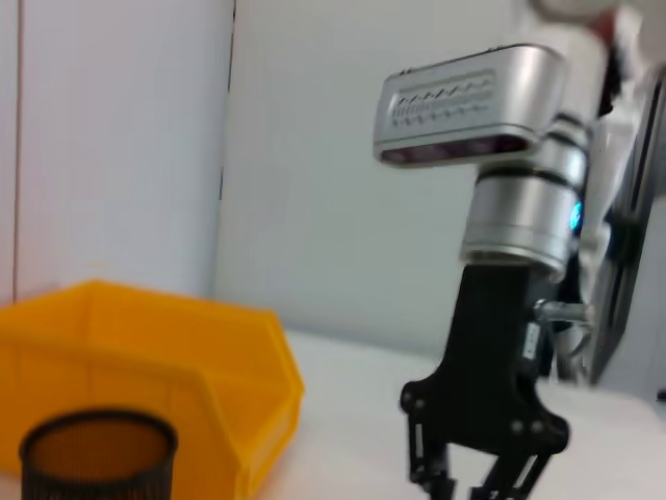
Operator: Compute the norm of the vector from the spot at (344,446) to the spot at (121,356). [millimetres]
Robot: The spot at (344,446) and the spot at (121,356) are 241 millimeters apart.
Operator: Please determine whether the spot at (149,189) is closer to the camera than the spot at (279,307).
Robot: Yes
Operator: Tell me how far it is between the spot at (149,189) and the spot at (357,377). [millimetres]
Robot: From the spot at (149,189) to the spot at (357,377) it is 321 millimeters.
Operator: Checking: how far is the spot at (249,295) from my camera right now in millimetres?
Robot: The distance from the camera to the spot at (249,295) comes out to 918 millimeters.
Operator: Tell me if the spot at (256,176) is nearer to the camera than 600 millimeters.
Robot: No
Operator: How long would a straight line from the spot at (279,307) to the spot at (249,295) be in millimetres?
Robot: distance from the spot at (279,307) to the spot at (249,295) is roughly 48 millimeters
